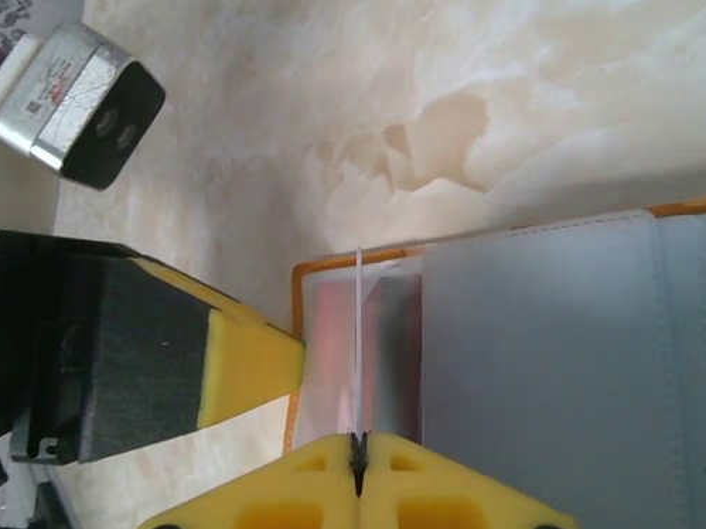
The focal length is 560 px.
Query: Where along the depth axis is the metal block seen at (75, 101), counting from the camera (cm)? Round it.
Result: Its depth is about 16 cm.
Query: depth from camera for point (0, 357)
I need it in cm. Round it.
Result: It's about 15 cm away.
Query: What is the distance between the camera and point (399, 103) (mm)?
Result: 167 mm from the camera.
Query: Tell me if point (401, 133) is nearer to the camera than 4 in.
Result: No.
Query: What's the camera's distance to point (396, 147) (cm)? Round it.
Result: The camera is 17 cm from point (396, 147).
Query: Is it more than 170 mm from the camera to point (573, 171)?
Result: No.
